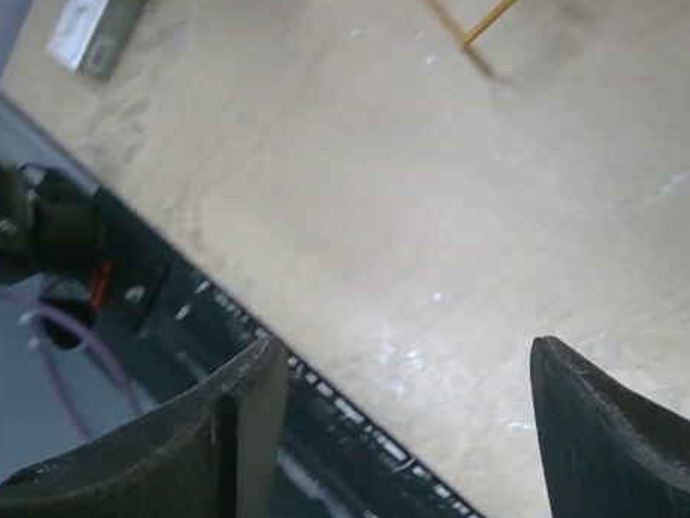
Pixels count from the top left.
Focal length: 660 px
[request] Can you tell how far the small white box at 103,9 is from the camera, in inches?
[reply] 24.2 inches from the camera.
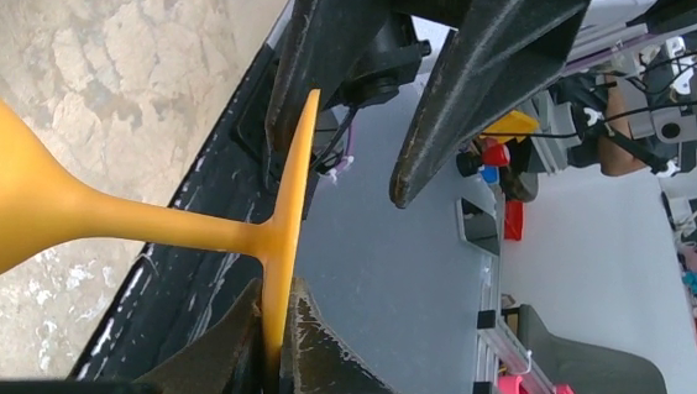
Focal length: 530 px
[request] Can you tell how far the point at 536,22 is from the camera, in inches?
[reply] 5.9 inches from the camera.
